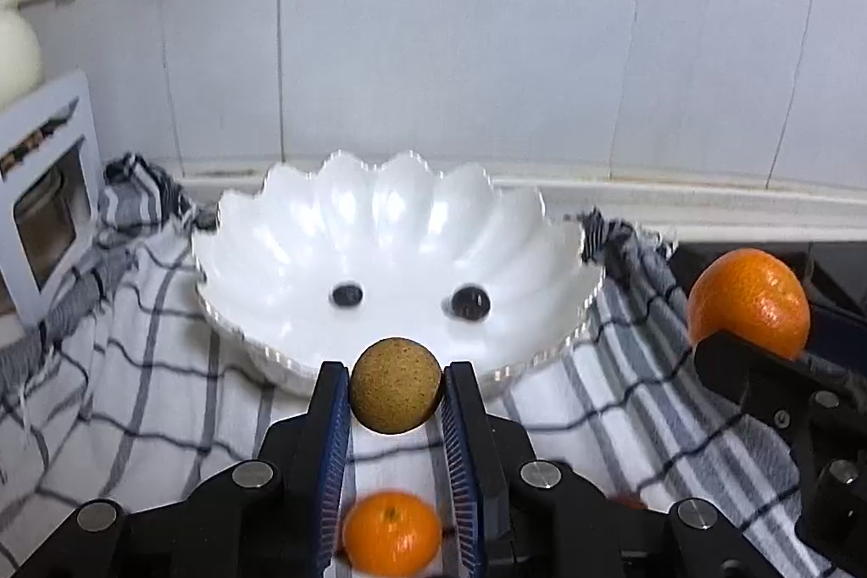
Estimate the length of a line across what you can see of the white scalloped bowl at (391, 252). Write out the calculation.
Physical span ≈ 27.7 cm
Opposite edges: (197, 275), (598, 267)
Span in the image = √((598 − 197)² + (275 − 267)²) = 401 px
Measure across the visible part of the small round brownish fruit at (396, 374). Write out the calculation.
Physical span ≈ 2.4 cm
Opposite edges: (396, 337), (396, 435)
Span in the image = 435 − 337 = 98 px
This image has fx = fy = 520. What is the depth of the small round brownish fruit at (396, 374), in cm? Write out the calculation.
Depth = focal length × physical span ÷ span in the image = 520 × 2.4 ÷ 98 = 12.7 cm
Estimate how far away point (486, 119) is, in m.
0.50
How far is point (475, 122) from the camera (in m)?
0.50
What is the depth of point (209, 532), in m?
0.06
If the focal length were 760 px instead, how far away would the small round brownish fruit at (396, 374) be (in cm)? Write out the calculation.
Depth = focal length × physical span ÷ span in the image = 760 × 2.4 ÷ 98 = 18.6 cm
